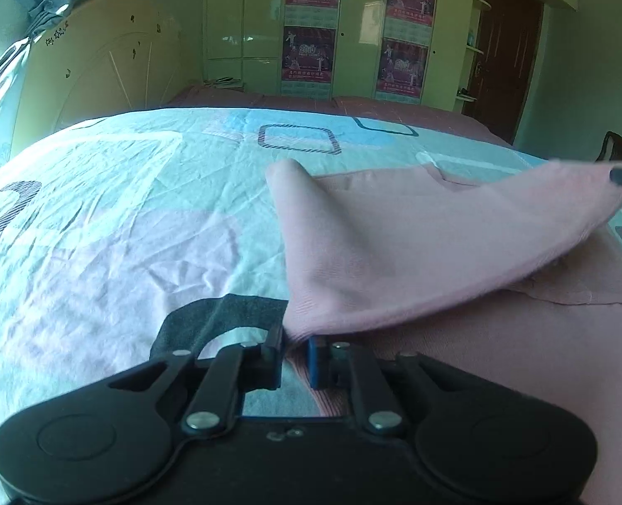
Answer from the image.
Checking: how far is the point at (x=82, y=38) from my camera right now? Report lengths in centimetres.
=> About 57 centimetres.
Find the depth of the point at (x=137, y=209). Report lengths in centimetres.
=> About 23 centimetres.
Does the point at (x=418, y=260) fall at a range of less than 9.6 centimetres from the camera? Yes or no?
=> No.
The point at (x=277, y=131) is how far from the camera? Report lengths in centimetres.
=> About 41 centimetres.
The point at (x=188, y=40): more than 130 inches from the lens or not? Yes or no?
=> No.
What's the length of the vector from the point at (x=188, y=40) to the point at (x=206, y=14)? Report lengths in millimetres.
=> About 432 millimetres.
